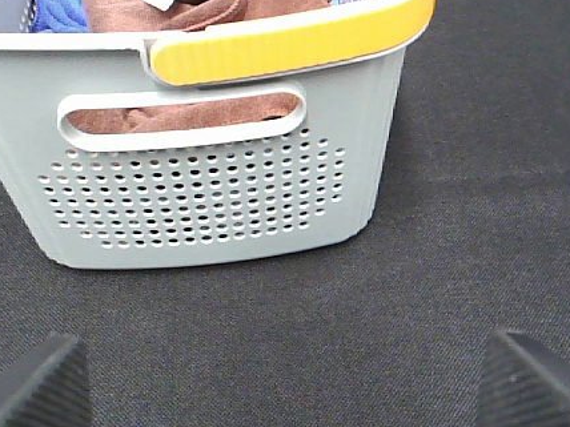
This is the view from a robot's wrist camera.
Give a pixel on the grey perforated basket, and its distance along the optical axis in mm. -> <205, 184>, 362 mm
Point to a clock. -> clock not found
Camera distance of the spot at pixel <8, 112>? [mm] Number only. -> 317
